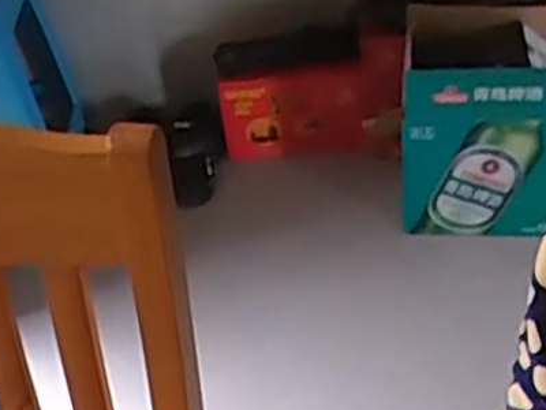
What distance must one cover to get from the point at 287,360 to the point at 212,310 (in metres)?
0.174

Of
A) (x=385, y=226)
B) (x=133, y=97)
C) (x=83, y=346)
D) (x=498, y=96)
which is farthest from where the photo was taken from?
(x=133, y=97)

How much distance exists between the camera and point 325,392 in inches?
61.29

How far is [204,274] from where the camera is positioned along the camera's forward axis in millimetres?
1741

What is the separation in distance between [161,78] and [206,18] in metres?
0.172

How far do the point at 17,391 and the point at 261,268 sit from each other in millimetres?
1070

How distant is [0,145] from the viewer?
0.598 m

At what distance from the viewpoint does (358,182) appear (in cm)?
183.0

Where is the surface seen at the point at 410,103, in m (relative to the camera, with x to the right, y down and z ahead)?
(0.227, -0.168, 1.568)

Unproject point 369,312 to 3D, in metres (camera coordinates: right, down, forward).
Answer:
(0.167, 0.186, 1.646)

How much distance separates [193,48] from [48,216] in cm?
152.5

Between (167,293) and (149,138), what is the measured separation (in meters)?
0.141

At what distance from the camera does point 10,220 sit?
632 mm

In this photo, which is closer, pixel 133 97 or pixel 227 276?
pixel 227 276

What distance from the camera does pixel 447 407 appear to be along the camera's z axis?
1514 millimetres

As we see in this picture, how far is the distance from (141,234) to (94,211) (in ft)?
0.110

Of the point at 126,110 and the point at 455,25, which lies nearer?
the point at 455,25

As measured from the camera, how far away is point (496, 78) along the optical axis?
61.17 inches

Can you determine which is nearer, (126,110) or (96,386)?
(96,386)

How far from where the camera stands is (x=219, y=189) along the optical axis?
1.896 meters

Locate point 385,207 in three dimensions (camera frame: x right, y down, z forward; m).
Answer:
(0.211, 0.004, 1.779)

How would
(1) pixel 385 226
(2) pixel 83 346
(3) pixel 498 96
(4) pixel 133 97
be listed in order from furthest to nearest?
(4) pixel 133 97 > (1) pixel 385 226 > (3) pixel 498 96 > (2) pixel 83 346

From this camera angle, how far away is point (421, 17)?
5.356ft
